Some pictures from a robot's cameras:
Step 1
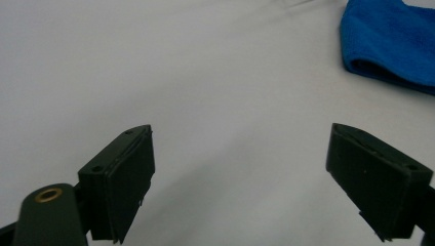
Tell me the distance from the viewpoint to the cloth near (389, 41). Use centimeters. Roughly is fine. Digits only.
25
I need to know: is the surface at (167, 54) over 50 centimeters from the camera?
no
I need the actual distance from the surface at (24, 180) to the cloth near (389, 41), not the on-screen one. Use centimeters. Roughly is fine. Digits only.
35
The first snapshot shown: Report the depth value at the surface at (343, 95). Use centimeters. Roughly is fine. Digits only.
21
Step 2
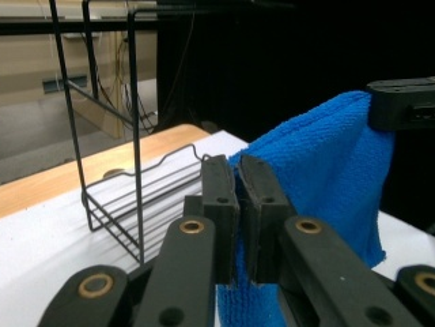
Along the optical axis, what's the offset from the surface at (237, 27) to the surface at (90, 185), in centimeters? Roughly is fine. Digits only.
-96
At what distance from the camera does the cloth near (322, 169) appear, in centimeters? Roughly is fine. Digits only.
16
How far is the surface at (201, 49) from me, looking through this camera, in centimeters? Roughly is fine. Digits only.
142
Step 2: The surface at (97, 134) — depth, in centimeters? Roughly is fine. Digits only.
174
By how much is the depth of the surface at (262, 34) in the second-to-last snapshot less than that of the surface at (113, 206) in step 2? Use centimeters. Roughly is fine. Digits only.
16
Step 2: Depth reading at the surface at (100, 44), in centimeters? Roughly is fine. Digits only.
140
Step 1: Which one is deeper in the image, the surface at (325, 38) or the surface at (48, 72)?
surface at (325, 38)
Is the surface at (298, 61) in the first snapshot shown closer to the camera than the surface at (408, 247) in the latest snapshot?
yes
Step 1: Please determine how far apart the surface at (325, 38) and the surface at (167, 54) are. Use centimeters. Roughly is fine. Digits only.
18
